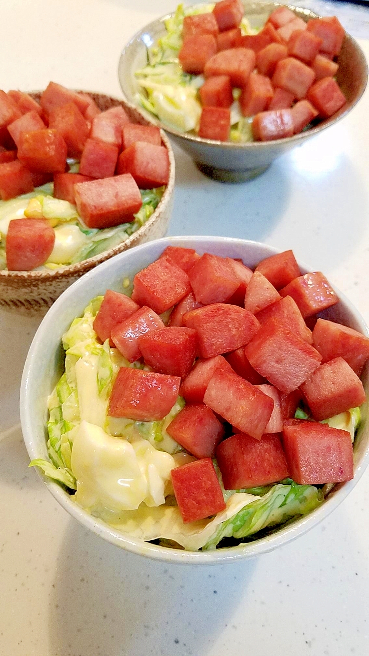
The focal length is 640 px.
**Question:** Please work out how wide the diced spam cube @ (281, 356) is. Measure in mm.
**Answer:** 19

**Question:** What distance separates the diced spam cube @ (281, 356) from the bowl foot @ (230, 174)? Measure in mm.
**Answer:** 176

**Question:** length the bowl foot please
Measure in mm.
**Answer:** 40

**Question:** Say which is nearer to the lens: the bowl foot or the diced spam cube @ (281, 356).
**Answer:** diced spam cube

